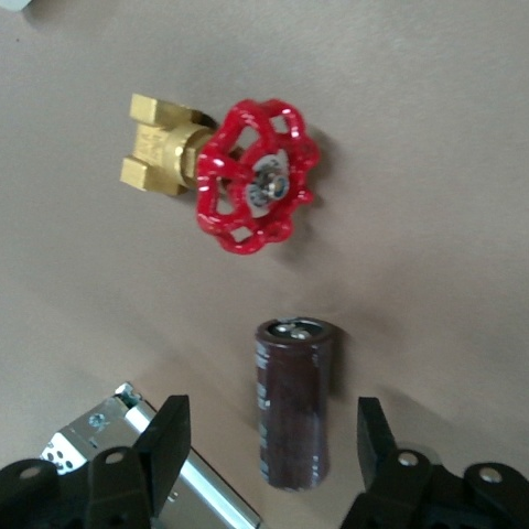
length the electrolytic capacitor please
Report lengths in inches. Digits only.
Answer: 2.6
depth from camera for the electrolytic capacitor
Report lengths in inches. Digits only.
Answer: 6.1
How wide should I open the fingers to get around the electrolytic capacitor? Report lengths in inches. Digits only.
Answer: 1.0
